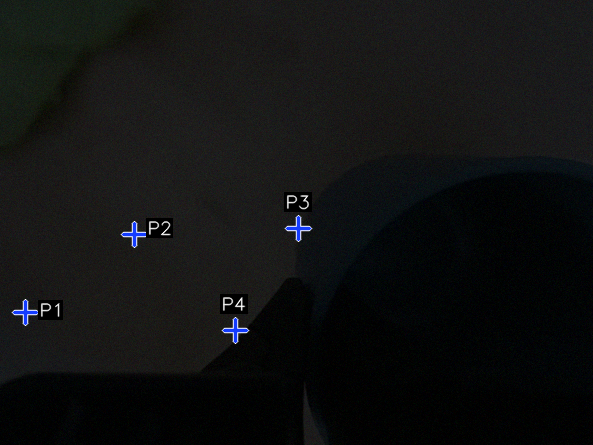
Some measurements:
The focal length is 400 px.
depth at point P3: 21.3cm
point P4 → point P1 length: 15.5cm
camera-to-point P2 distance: 23.3cm
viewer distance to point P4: 23.1cm
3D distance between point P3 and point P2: 10.0cm
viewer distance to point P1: 26.3cm
